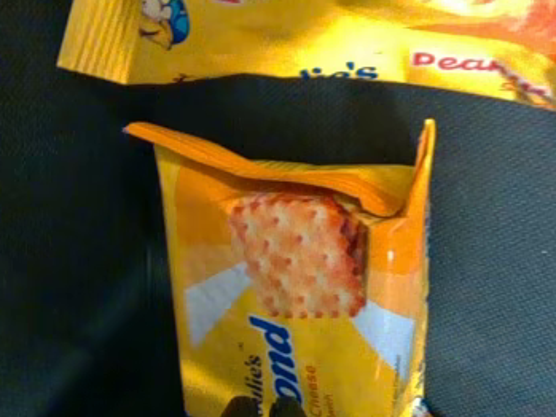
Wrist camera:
depth of pixel (373, 212): 8.3cm
pixel (39, 134) distance from viewpoint: 9.6cm
nearest to cam (pixel (472, 89)|pixel (254, 132)): Pixel (472, 89)
d(pixel (523, 179), pixel (373, 212)): 3.3cm
more remote of pixel (523, 179) and pixel (86, 366): Pixel (86, 366)
depth at pixel (516, 352): 10.5cm
